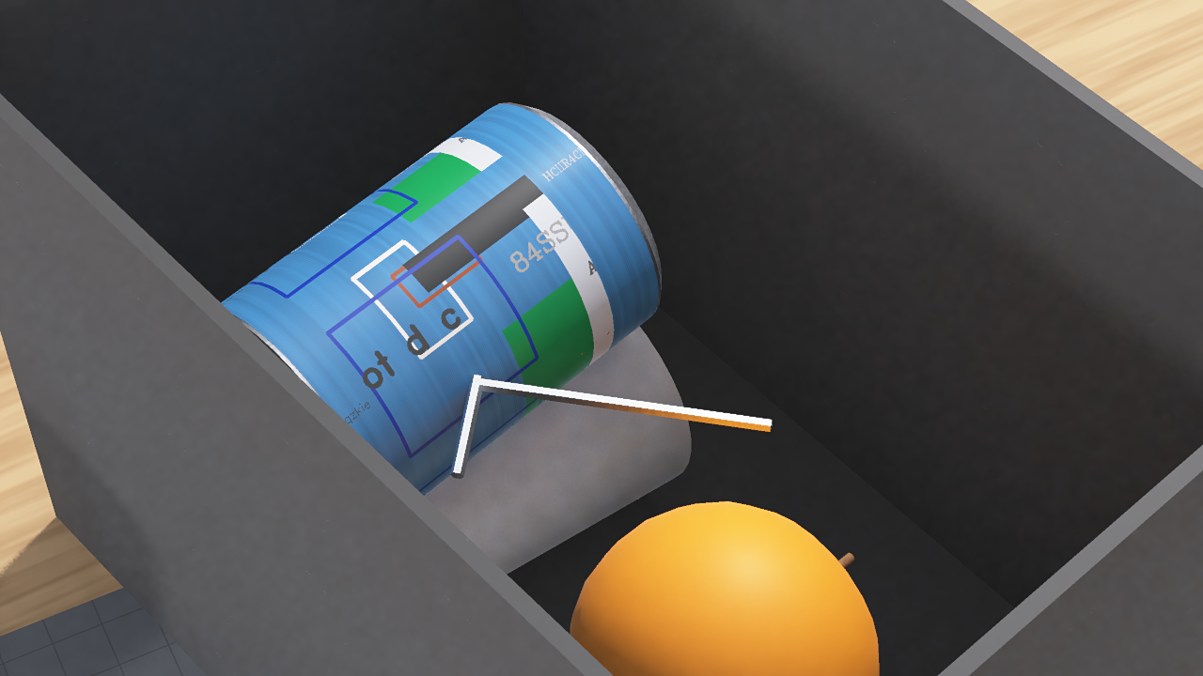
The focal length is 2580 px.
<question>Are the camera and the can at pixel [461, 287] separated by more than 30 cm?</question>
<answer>Yes</answer>
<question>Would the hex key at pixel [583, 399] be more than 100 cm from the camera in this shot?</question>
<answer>No</answer>
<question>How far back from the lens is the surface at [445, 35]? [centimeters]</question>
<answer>Approx. 79.4 cm</answer>
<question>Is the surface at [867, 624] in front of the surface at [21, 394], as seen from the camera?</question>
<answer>Yes</answer>
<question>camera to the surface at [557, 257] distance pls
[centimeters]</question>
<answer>Approx. 68.4 cm</answer>
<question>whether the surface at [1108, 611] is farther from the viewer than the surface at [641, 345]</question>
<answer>No</answer>
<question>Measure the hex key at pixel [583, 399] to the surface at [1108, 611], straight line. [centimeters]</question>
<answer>Approx. 15.6 cm</answer>
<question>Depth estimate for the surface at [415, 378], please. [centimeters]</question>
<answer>Approx. 66.5 cm</answer>
